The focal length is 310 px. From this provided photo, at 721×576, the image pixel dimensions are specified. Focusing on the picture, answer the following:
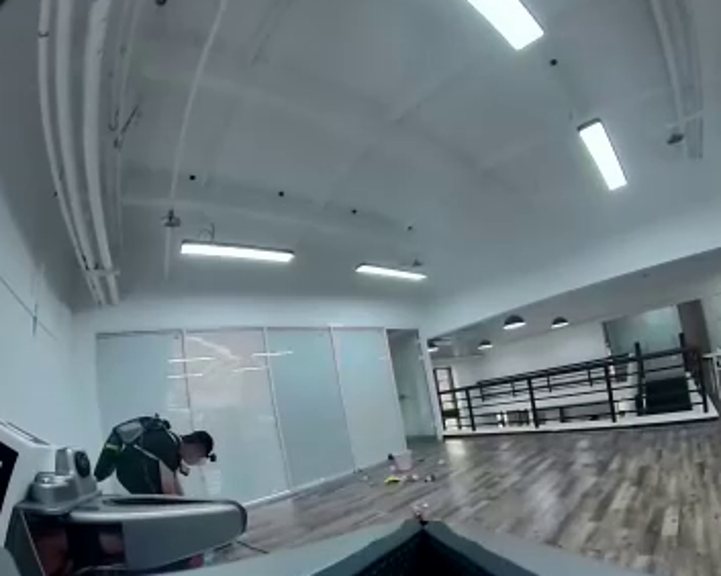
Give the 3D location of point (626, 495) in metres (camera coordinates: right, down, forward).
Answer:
(1.897, 1.398, 1.369)

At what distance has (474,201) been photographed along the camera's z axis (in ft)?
14.395

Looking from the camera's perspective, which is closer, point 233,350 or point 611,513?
point 611,513

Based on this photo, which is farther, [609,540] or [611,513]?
[611,513]

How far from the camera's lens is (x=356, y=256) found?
5.262 meters

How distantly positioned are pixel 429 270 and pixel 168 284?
4.369 metres

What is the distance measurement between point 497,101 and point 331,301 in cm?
362.3

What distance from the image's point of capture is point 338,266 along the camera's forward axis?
5.451 metres

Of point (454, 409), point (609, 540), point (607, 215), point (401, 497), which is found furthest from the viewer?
point (454, 409)

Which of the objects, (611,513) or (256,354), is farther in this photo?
(256,354)

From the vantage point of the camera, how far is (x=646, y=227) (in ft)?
10.454

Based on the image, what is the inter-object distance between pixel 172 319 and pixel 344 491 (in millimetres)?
3103

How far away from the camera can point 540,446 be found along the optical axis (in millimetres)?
3228

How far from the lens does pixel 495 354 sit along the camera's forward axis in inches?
222.55

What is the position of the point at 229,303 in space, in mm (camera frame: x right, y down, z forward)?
(-1813, 158, 4335)

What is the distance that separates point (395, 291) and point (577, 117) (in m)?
4.065

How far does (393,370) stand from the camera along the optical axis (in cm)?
552.4

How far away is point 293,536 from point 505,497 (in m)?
1.971

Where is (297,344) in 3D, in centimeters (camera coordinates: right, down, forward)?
(-95.9, 81.1, 464.8)

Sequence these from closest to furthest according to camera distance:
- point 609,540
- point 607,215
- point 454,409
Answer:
point 609,540 < point 607,215 < point 454,409

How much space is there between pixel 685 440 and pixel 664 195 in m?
3.156

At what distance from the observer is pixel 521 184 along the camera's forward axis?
3.983 m

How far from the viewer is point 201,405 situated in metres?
3.625
